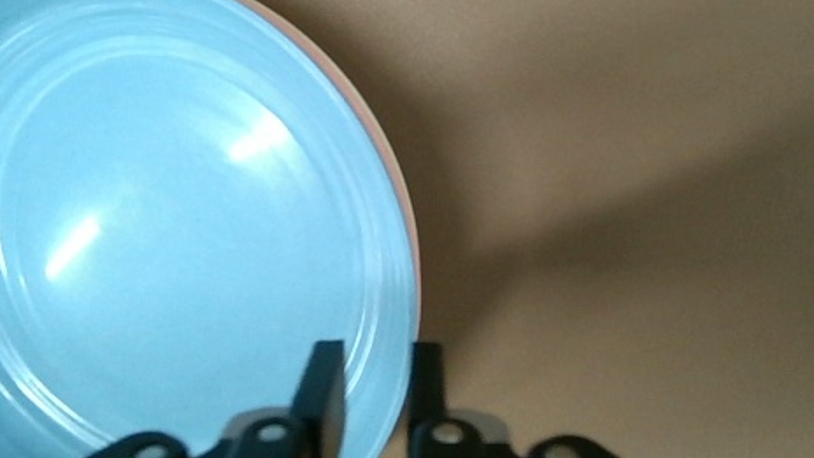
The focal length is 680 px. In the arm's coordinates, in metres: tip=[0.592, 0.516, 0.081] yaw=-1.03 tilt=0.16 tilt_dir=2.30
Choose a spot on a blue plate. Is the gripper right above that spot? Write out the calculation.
Blue plate: at (134, 195)
Spot straight below the gripper: (411, 310)
Gap right in the image: about -0.104 m
Gap up in the image: about 0.029 m
Image right, in the arm's axes = (cos(yaw), sin(yaw)) = (cos(-1.03), sin(-1.03)) = (0.515, -0.857)
Image up, in the arm's axes = (-sin(yaw), cos(yaw)) = (0.857, 0.515)
Move = gap right * image right + gap up * image up = -0.104 * (0.515, -0.857) + 0.029 * (0.857, 0.515) = (-0.029, 0.104) m
Goal = tip + move = (0.592, 0.516) + (-0.029, 0.104) = (0.563, 0.620) m
Distance to move = sqrt((-0.029)^2 + 0.104^2) = 0.108 m
Lined up (within 0.02 m)? 0.108 >= 0.02, so no
